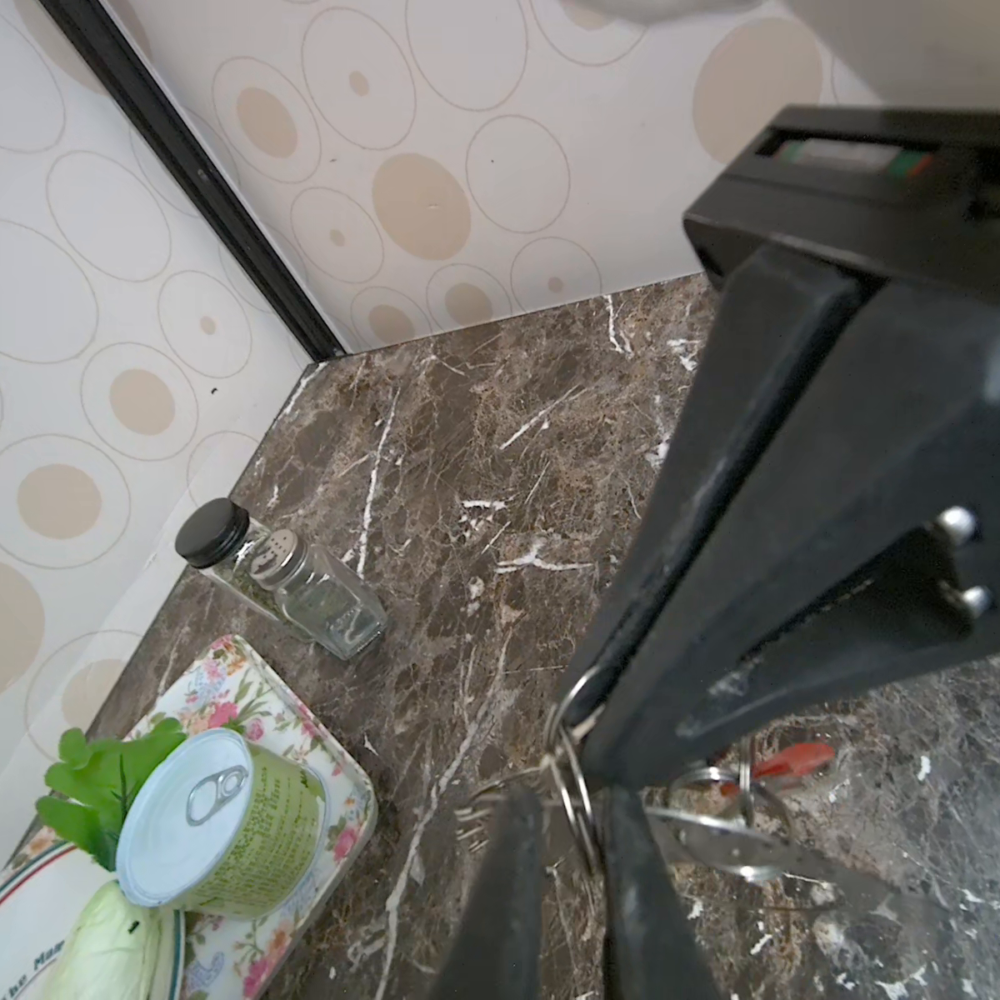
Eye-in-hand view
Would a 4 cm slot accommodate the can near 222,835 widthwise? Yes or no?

no

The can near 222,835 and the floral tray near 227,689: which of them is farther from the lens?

The more distant is the floral tray.

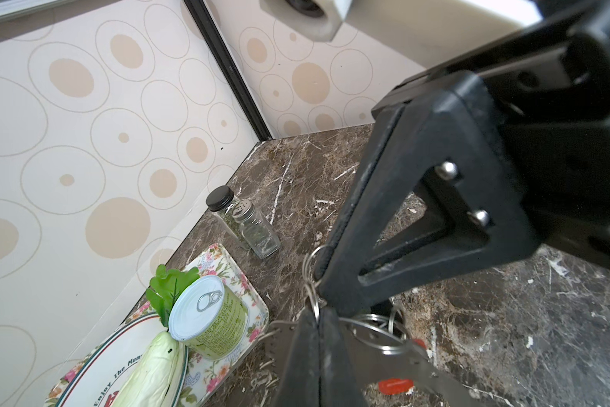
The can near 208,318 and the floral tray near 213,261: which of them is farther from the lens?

The more distant is the floral tray.

